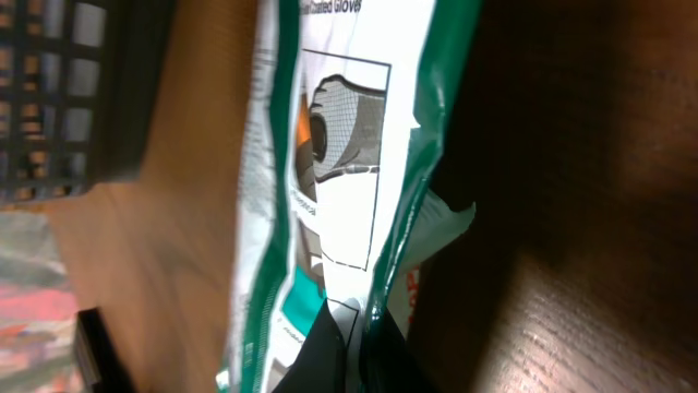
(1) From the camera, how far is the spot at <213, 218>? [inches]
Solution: 9.2
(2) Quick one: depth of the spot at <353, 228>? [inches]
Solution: 3.2
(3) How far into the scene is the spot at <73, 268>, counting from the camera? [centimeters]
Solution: 49.7
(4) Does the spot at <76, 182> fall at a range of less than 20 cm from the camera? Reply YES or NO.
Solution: NO
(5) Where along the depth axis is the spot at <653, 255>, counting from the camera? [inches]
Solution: 3.5
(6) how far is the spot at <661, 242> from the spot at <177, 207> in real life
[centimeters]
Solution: 27.6
